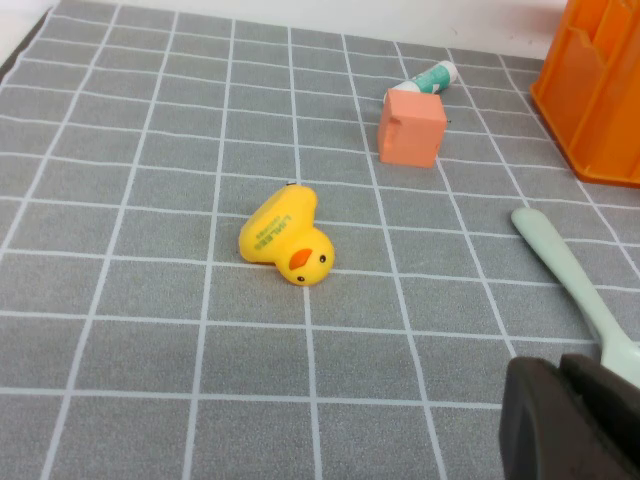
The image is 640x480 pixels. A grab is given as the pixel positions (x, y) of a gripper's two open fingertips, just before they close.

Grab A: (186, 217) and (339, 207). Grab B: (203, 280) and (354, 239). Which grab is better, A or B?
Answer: B

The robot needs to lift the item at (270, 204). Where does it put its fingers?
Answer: [[219, 246], [351, 265]]

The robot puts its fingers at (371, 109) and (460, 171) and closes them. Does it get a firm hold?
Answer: Yes

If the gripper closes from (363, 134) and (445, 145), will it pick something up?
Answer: Yes

